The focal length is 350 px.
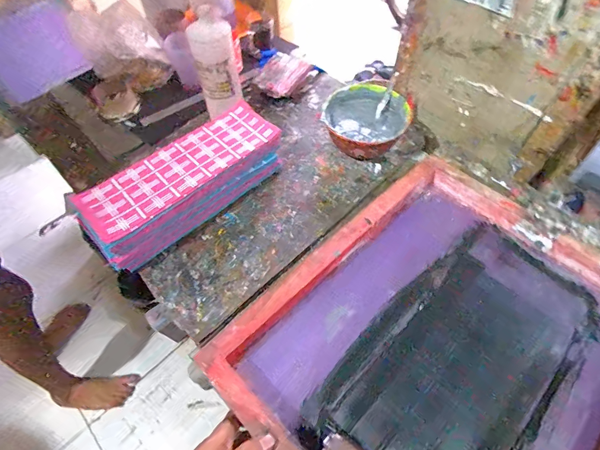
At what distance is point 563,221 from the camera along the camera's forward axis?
0.550m

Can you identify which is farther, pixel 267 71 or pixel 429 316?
pixel 267 71

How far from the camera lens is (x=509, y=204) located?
1.947ft

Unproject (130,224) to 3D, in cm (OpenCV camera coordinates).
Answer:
(-26.7, -0.1, 54.5)

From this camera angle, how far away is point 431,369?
49.0 centimetres

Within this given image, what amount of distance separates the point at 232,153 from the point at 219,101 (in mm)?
179

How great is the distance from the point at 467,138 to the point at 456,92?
10.5 centimetres

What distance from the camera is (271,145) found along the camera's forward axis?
65.6 cm

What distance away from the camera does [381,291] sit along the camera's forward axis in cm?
55.5

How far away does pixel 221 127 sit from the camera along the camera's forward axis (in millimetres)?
661

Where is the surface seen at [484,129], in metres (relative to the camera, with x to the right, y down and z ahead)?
(0.399, -0.207, 0.746)

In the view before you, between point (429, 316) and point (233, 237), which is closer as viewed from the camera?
point (429, 316)

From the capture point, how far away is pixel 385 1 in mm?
2149

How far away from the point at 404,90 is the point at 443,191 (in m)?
0.297

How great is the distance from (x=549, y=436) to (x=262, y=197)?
553mm

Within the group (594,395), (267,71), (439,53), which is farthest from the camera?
(267,71)

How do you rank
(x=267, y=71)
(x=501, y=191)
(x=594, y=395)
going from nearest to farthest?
(x=594, y=395), (x=501, y=191), (x=267, y=71)

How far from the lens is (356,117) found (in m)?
0.710

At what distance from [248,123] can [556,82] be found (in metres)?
0.554

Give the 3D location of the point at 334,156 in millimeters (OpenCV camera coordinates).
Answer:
(74, -146, 739)

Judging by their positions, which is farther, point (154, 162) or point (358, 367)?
point (154, 162)

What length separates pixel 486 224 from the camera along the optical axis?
630 millimetres

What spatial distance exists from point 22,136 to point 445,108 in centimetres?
87.2
